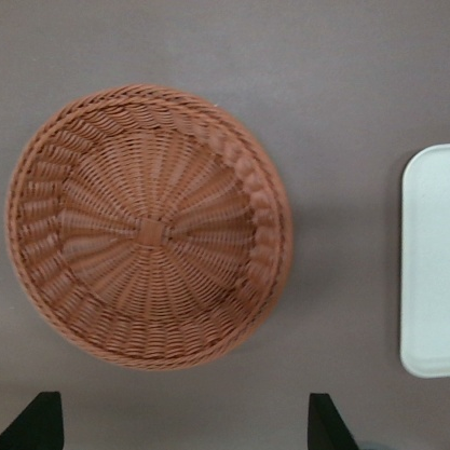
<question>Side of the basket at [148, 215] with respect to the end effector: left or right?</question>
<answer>Should be left.</answer>
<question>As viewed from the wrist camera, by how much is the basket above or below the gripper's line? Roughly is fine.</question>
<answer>It's 6 centimeters up.</answer>
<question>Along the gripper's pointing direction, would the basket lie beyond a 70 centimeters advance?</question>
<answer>No</answer>
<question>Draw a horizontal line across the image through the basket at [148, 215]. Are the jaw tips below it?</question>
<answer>Yes.</answer>
